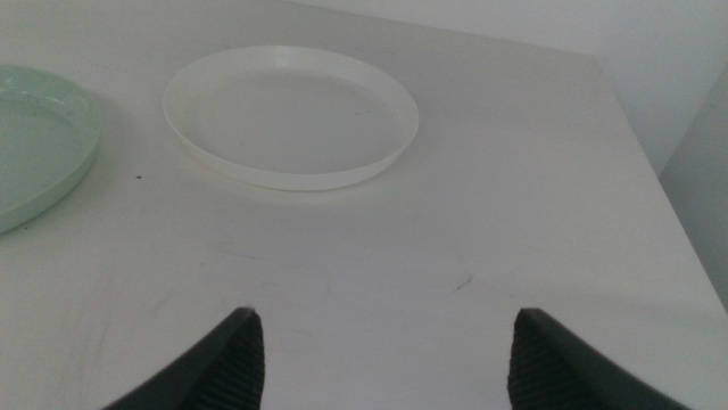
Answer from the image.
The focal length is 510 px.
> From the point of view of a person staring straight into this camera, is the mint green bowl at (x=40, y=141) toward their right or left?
Right.
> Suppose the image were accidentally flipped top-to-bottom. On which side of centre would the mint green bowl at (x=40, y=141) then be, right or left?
Left.
